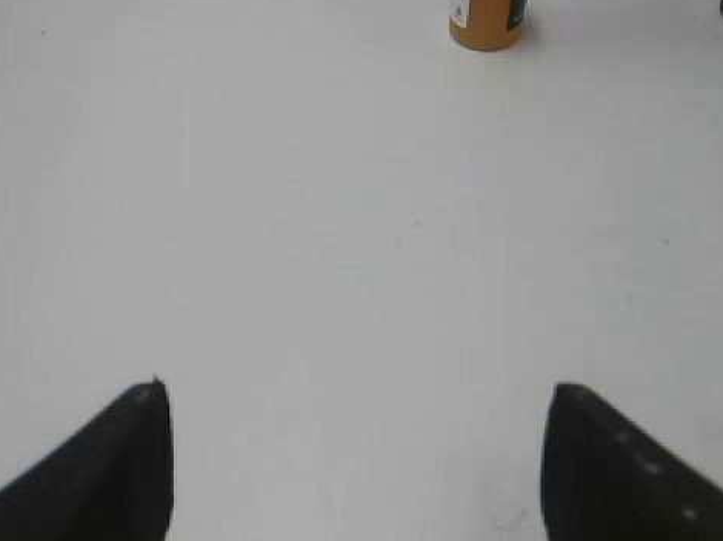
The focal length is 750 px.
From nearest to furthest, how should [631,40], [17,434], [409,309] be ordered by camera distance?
[17,434], [409,309], [631,40]

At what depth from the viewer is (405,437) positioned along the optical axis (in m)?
0.345

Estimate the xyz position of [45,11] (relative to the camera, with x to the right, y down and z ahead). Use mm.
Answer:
(-239, -196, 560)

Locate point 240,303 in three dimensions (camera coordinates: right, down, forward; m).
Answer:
(-0.063, 0.017, 0.391)

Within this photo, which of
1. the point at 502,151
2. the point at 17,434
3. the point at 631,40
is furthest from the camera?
the point at 631,40

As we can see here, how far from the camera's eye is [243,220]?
1.400 feet

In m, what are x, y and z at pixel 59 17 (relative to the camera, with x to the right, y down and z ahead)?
(-0.226, -0.189, 0.554)

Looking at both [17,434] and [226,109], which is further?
[226,109]

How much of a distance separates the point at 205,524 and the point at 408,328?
0.433 ft

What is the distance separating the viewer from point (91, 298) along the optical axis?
393 millimetres

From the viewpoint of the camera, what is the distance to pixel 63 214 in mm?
431

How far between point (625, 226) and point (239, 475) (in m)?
0.246

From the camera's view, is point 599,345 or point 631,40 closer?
point 599,345

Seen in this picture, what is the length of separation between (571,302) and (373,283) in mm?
101

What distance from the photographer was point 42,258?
16.15 inches

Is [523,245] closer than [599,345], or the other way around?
[599,345]

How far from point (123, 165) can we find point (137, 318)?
0.117 meters

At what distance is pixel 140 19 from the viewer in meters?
0.553

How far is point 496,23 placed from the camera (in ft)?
1.680

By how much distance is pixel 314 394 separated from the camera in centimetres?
35.8

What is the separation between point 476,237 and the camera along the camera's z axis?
419 mm

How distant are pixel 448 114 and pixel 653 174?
0.127 m

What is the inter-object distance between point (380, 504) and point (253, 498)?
0.055 metres
